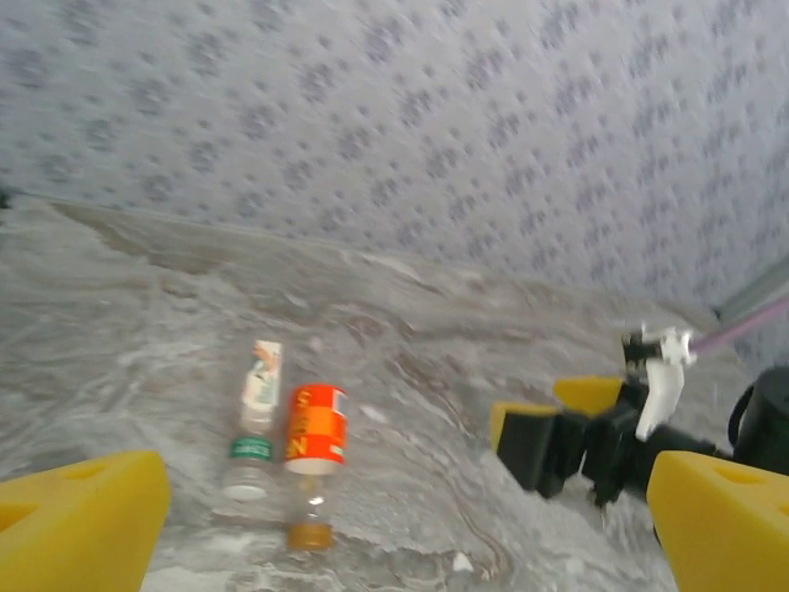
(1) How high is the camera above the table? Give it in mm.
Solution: ~504 millimeters.
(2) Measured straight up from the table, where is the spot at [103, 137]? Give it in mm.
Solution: ~98 millimeters.
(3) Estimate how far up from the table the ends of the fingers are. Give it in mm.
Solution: ~415 millimeters.
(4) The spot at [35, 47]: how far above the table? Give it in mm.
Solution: ~190 millimeters.
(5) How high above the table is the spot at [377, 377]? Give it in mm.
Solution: ~0 millimeters.
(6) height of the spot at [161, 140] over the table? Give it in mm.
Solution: ~111 millimeters.
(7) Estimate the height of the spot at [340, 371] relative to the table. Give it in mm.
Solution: ~0 millimeters.
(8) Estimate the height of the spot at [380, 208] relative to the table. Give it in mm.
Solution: ~71 millimeters.
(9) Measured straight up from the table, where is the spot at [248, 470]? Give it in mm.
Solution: ~45 millimeters.
